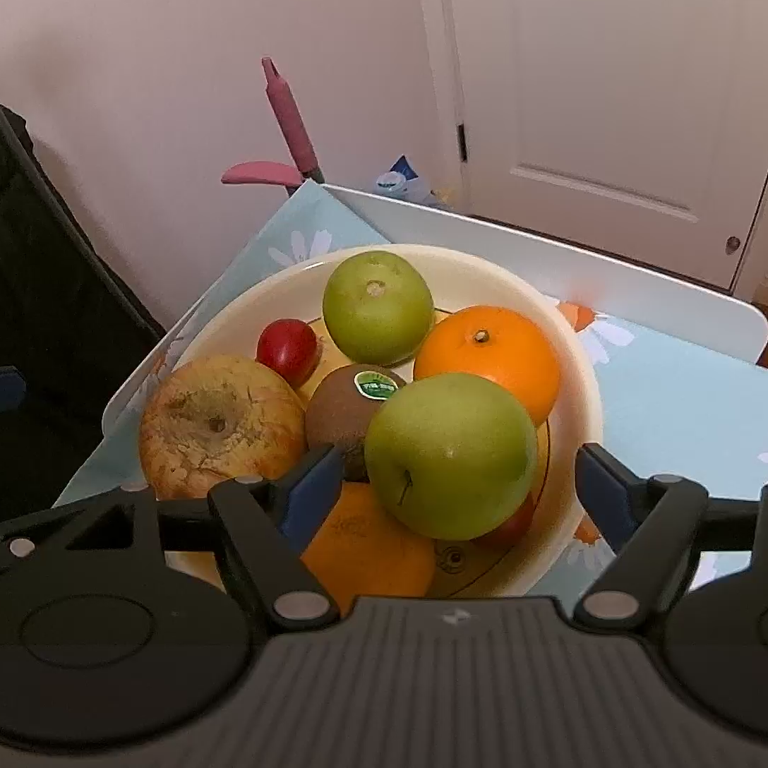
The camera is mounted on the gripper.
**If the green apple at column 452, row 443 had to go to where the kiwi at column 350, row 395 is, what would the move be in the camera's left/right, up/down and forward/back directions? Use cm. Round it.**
left 4, then up 1, then forward 5

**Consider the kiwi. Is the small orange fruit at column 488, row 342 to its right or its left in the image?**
right

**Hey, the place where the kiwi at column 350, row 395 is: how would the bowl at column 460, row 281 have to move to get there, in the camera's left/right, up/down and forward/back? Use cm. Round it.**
left 4, then down 5, then back 7

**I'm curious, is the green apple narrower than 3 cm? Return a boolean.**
False

